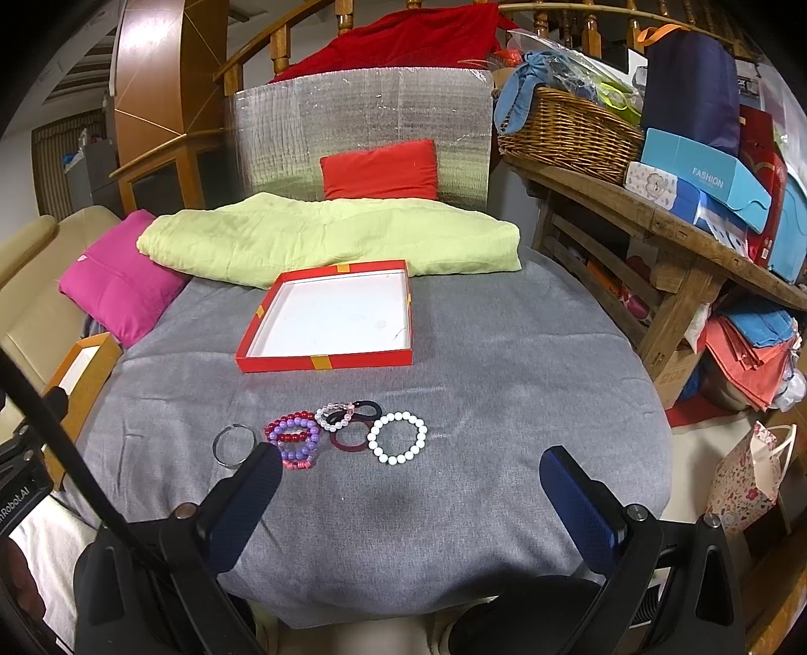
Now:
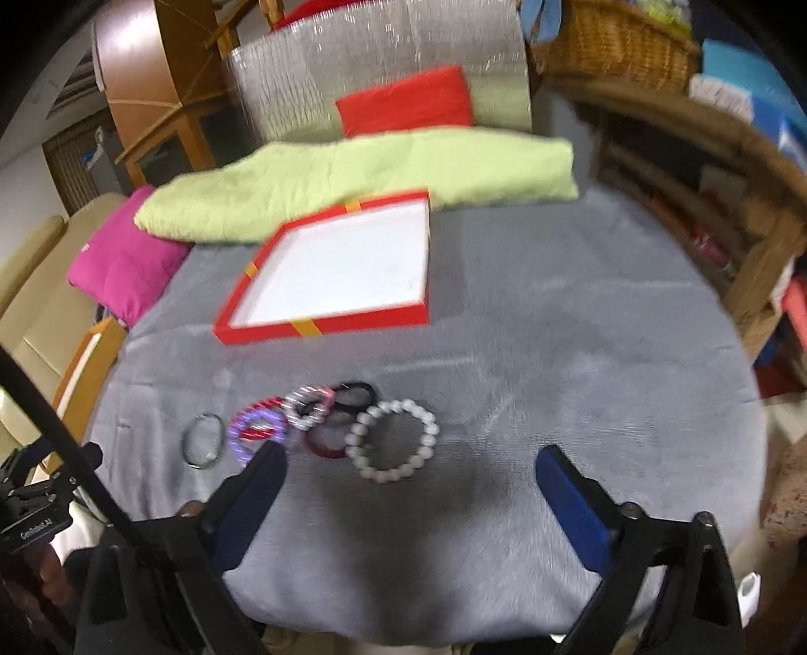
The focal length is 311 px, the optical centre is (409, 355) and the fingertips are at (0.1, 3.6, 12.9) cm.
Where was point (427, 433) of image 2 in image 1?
[420, 432]
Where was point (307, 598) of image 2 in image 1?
[336, 561]
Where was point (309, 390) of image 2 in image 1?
[334, 406]
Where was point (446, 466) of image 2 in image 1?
[433, 452]
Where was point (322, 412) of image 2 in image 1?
[348, 420]
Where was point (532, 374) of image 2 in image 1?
[484, 397]
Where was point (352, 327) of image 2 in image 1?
[356, 364]
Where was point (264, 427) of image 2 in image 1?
[299, 431]
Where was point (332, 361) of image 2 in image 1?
[343, 388]
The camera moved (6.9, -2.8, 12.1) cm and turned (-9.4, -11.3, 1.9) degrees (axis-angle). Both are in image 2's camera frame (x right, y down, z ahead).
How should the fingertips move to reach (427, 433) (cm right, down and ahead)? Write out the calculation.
In image 1: (420, 432)
Lens distortion: small
Without the rotation = (420, 432) rotated by (9.4, 11.3, -1.9) degrees = (483, 379)
Parallax in x = 483 − 427 = 56 px
Pixels from centre = 483 − 409 = 74 px
Depth = (focal length × move right − pixels from centre × move ahead) / parallax = (311 × 6.9 − 74 × 12.1) / 56 = (2145.9 − 895.4) / 56 = 1250.5 / 56 = 22.3 cm
Right of the camera ≈ 1.4 cm
Down from the camera ≈ 5.7 cm
Offset = (right, down, depth) − fingertips = (1.4, 5.7, 22.3) − (0.1, 3.6, 12.9) = (1.3, 2.1, 9.4) cm
Between the fingers? no
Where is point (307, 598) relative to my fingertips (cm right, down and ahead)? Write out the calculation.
In image 1: (336, 561)
Lens distortion: too large to triangulate
Estimated depth ≈ 17.1 cm
Right of the camera ≈ -7.6 cm
Down from the camera ≈ 18.4 cm
Offset = (right, down, depth) − fingertips = (-7.6, 18.4, 17.1) − (0.1, 3.6, 12.9) = (-7.7, 14.8, 4.2) cm
Between the fingers? no
